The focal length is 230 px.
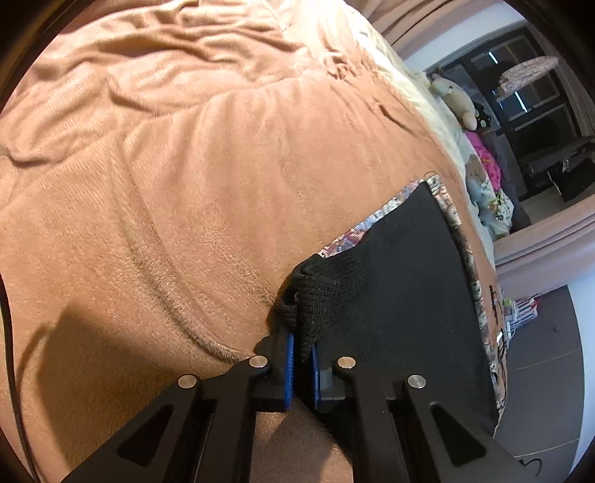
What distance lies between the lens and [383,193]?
0.208 m

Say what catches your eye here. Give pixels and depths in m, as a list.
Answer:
- patterned cloth [455, 222]: 0.279 m
- black pants [402, 297]: 0.173 m
- tan blanket [185, 193]: 0.094 m

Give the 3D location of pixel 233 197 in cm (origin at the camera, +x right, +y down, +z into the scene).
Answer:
(-3.3, -3.1, 11.0)

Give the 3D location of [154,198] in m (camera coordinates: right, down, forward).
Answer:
(-0.063, -0.027, 0.084)

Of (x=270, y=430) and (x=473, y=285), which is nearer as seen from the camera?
(x=270, y=430)

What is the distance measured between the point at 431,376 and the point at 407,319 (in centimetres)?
6.9

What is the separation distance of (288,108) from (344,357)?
0.188m

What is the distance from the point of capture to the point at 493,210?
3.490ft

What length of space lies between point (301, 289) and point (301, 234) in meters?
0.035

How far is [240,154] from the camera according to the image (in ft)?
0.400

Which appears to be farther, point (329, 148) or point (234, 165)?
point (329, 148)

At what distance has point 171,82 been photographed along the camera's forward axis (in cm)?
10.4

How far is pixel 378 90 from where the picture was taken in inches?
15.87

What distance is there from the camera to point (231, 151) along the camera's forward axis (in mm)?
118

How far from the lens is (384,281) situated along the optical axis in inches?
6.53

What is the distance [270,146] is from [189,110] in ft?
0.198

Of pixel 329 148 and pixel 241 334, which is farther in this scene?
pixel 329 148

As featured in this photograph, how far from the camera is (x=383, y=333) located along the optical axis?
148mm
